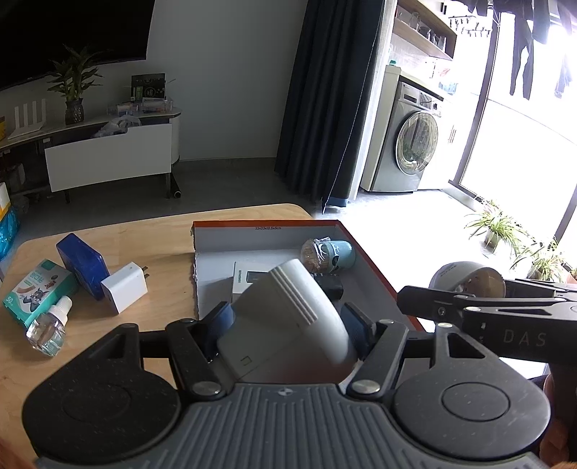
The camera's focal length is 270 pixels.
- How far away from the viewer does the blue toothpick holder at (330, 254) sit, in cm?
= 36.0
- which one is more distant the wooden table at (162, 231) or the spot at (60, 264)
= wooden table at (162, 231)
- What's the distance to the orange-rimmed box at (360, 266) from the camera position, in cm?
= 37.2
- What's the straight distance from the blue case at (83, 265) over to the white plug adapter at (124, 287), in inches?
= 2.3
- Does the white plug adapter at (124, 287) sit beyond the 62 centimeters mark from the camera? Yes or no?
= no
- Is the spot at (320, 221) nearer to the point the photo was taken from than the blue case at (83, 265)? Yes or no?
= no
